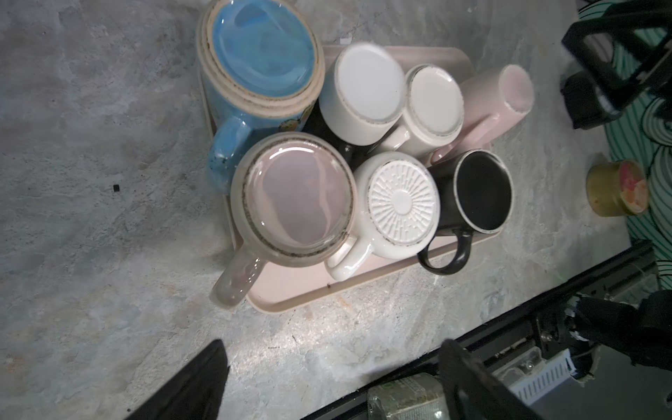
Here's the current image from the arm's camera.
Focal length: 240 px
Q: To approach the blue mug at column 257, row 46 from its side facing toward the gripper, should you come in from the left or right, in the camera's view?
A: Right
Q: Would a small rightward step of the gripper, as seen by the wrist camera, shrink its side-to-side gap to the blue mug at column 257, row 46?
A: No
